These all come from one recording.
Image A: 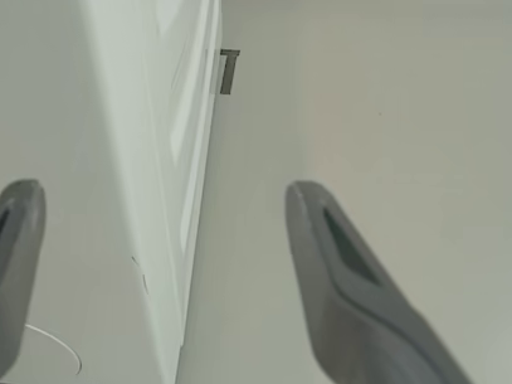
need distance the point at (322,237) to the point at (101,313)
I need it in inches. 10.3 inches
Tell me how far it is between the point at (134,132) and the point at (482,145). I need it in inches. 18.6 inches
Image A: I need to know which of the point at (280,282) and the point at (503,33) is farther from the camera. The point at (503,33)
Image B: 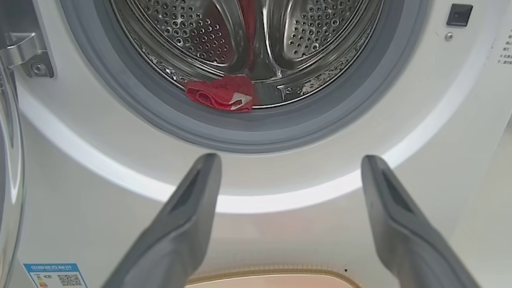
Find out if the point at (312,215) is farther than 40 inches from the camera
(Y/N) N
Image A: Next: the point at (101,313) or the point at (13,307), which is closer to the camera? The point at (13,307)
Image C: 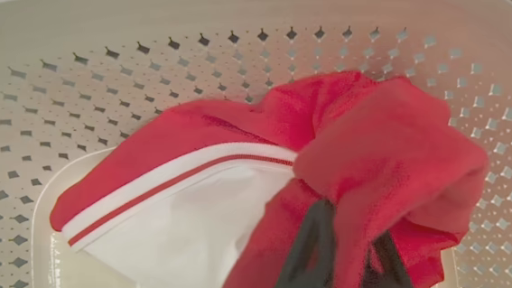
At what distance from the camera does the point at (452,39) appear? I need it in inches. 6.2 inches
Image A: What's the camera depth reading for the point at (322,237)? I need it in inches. 4.2 inches
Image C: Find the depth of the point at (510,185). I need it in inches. 6.0 inches
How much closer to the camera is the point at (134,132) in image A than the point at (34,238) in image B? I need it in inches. 6.7 inches
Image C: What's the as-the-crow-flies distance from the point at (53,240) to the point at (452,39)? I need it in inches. 8.8 inches
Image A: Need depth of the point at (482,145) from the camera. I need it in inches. 25.6 inches
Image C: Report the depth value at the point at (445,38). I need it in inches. 6.3 inches
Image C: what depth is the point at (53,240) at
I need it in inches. 10.0 inches
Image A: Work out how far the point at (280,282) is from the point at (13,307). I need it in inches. 17.8 inches
